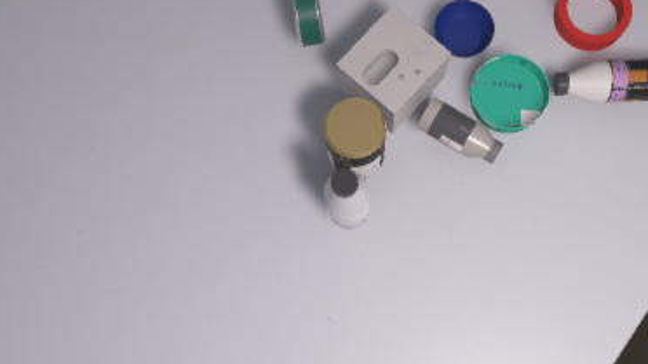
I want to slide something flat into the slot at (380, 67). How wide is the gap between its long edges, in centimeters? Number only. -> 3
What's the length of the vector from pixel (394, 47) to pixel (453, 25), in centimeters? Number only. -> 13
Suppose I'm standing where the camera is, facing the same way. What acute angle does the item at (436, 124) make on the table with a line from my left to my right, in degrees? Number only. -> 32
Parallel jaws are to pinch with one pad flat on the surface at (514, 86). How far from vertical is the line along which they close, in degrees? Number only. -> 0
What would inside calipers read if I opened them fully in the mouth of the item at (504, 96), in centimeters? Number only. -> 10
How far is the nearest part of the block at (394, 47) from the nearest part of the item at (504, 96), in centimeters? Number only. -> 4
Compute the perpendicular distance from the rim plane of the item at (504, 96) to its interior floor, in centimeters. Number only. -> 2
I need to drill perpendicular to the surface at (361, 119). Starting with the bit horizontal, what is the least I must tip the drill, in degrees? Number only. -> 90
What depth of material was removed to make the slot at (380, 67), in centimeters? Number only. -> 2
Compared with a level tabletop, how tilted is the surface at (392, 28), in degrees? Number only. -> 0
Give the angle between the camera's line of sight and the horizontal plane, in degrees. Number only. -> 75
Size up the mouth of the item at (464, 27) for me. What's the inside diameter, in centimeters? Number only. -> 8
